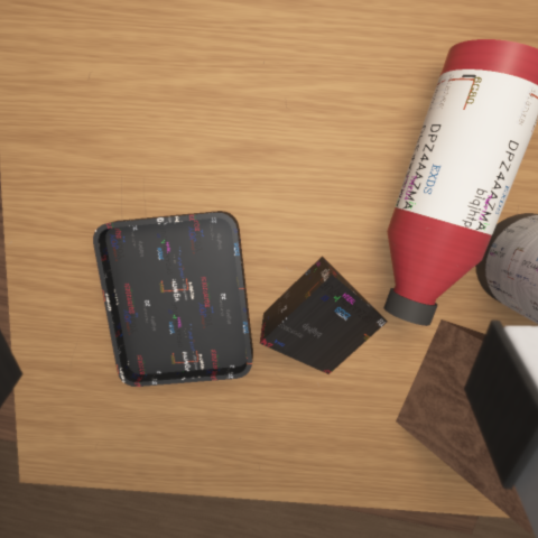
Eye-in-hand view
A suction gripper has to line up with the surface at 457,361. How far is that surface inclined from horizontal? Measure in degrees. 55
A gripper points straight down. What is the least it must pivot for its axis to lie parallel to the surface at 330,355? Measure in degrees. 50
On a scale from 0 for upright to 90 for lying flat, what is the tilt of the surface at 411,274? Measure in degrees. 45
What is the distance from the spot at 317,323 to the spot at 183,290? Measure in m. 0.10
